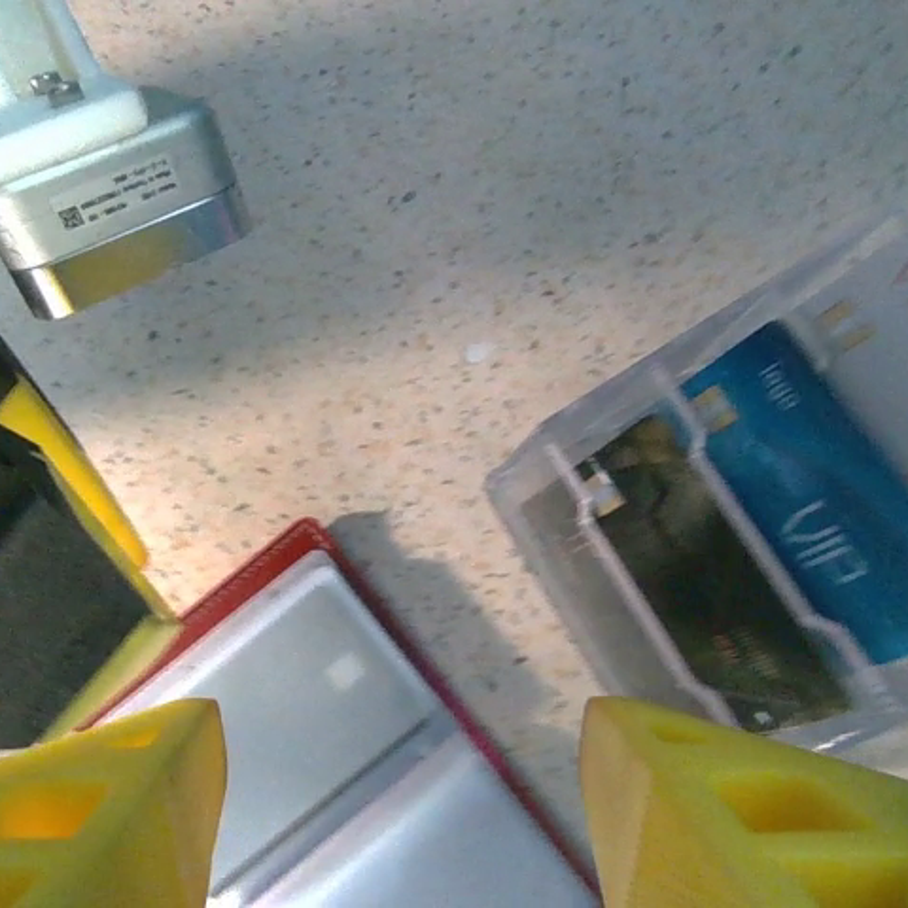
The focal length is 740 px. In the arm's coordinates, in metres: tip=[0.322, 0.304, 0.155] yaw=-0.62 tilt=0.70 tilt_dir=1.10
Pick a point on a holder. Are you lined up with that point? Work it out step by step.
Holder: pixel (331, 757)
Spot straight below the gripper: (456, 675)
Error right in the picture ≈ -0.038 m
Error up in the picture ≈ -0.023 m
Picture right, in the arm's axes = (cos(yaw), sin(yaw)) = (cos(-0.62), sin(-0.62)) = (0.814, -0.581)
Picture up, in the arm's axes = (-sin(yaw), cos(yaw)) = (0.581, 0.814)
Move = error right × picture right + error up × picture up = -0.038 × (0.814, -0.581) + (-0.023) × (0.581, 0.814) = (-0.044, 0.003) m
New position = tip + move = (0.322, 0.304) + (-0.044, 0.003) = (0.278, 0.307) m
Distance to move = √((-0.044)² + 0.003²) = 0.044 m
Lined up (within 0.02 m)? 0.044 ≥ 0.02, so no
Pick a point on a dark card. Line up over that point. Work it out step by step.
Dark card: pixel (691, 587)
Spot straight below the gripper: (456, 675)
Error right in the picture ≈ 0.064 m
Error up in the picture ≈ 0.025 m
Picture right, in the arm's axes = (cos(yaw), sin(yaw)) = (cos(-0.62), sin(-0.62)) = (0.814, -0.581)
Picture up, in the arm's axes = (-sin(yaw), cos(yaw)) = (0.581, 0.814)
Move = error right × picture right + error up × picture up = 0.064 × (0.814, -0.581) + 0.025 × (0.581, 0.814) = (0.067, -0.017) m
New position = tip + move = (0.322, 0.304) + (0.067, -0.017) = (0.389, 0.287) m
Distance to move = √(0.067² + (-0.017)²) = 0.069 m
Lined up already (within 0.02 m)? 0.069 ≥ 0.02, so no
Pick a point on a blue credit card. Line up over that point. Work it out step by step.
Blue credit card: pixel (842, 511)
Spot straight below the gripper: (456, 675)
Error right in the picture ≈ 0.097 m
Error up in the picture ≈ 0.041 m
Picture right, in the arm's axes = (cos(yaw), sin(yaw)) = (cos(-0.62), sin(-0.62)) = (0.814, -0.581)
Picture up, in the arm's axes = (-sin(yaw), cos(yaw)) = (0.581, 0.814)
Move = error right × picture right + error up × picture up = 0.097 × (0.814, -0.581) + 0.041 × (0.581, 0.814) = (0.103, -0.023) m
New position = tip + move = (0.322, 0.304) + (0.103, -0.023) = (0.425, 0.281) m
Distance to move = √(0.103² + (-0.023)²) = 0.106 m
Lined up already (within 0.02 m)? 0.106 ≥ 0.02, so no
